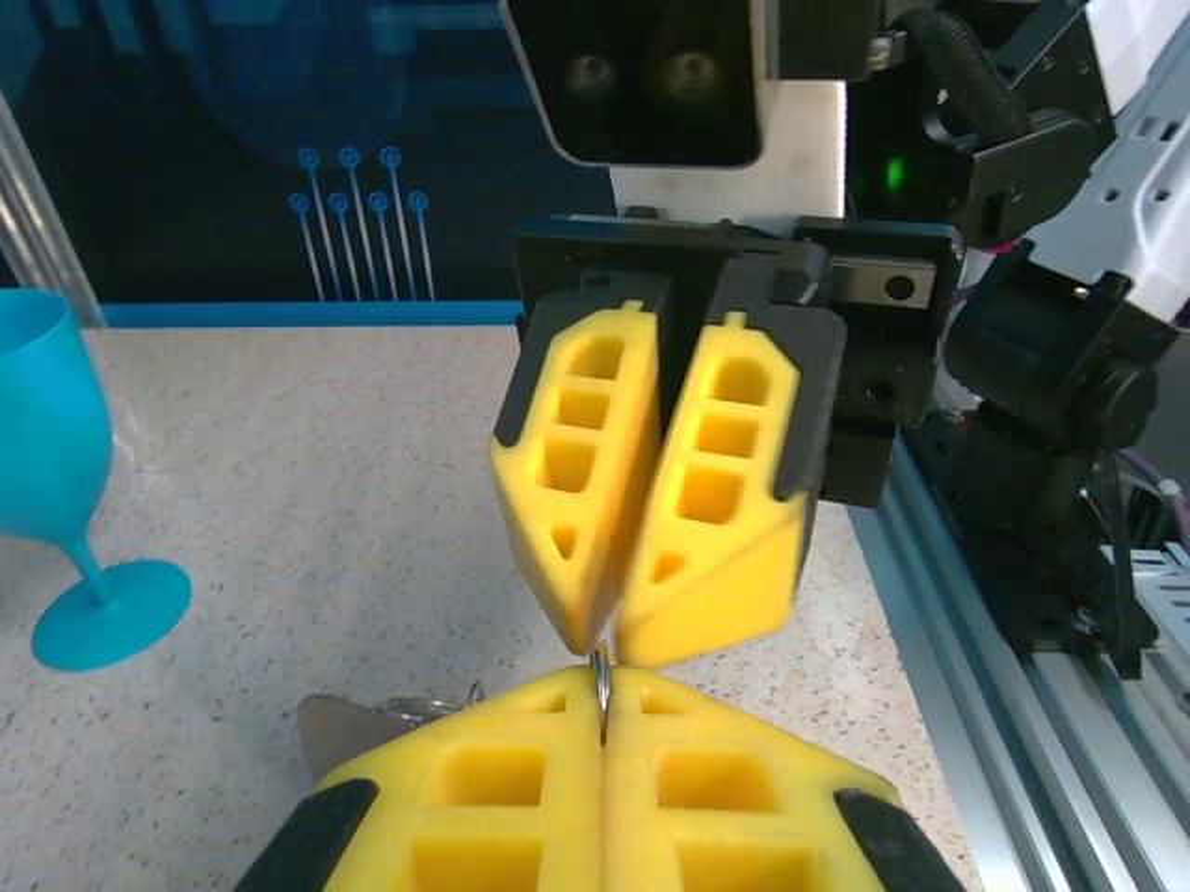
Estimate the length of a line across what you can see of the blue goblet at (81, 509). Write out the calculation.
True span ≈ 18.2 cm
Edge pixels: (21, 289), (122, 658)
Span in pixels = √((122 - 21)² + (658 - 289)²) = 383 px
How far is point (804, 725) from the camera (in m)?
0.321
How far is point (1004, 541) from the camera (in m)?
0.398
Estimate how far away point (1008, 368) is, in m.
0.346
